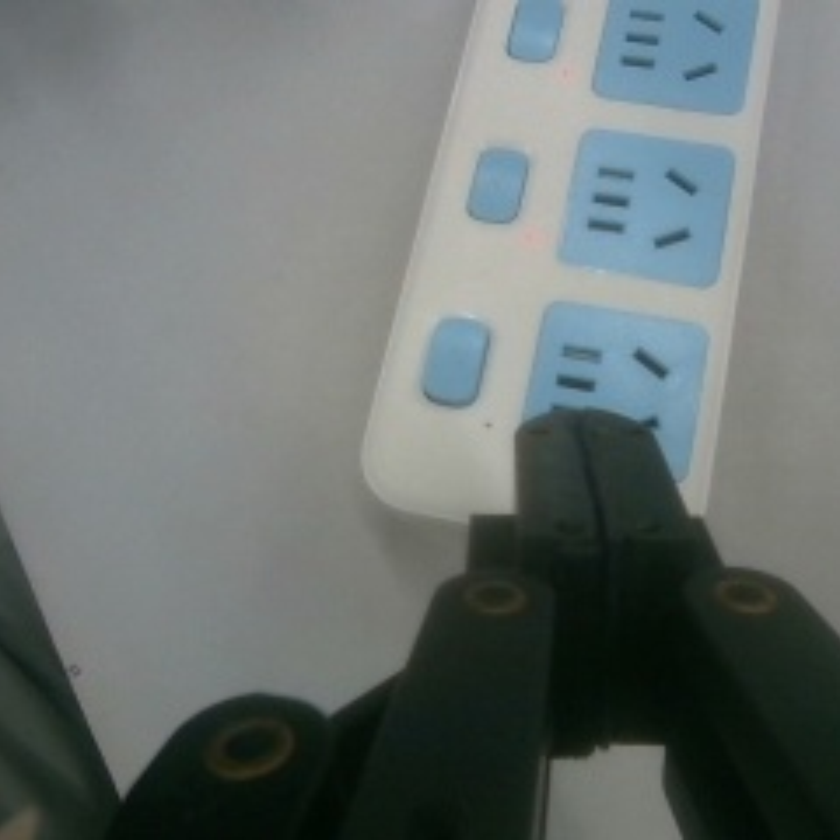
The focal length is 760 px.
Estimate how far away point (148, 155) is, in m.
0.207
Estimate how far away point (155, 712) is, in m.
0.172
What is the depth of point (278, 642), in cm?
17.5
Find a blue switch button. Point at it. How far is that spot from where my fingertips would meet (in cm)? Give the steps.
Where the fingertips would meet: pixel (569, 478), depth ≈ 11.2 cm
Blue switch button: pixel (463, 337), depth ≈ 15.8 cm
Ahead = object depth - fingertip depth = 15.8 - 11.2 = 4.6 cm
Right of the fingertips ≈ -1.8 cm
Down from the fingertips ≈ -2.6 cm
Total distance = √(ahead² + right² + down²) = √(4.6² + (-1.8)² + (-2.6)²) = 5.6 cm
